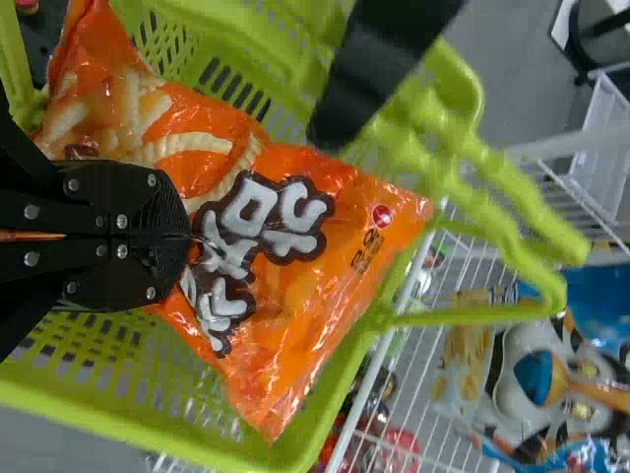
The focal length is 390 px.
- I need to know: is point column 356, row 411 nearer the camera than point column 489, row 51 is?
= yes
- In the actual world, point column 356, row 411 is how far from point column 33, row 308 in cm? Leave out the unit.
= 38.1
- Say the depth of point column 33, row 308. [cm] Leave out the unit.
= 10.6
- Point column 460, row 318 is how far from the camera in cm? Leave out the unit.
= 28.0
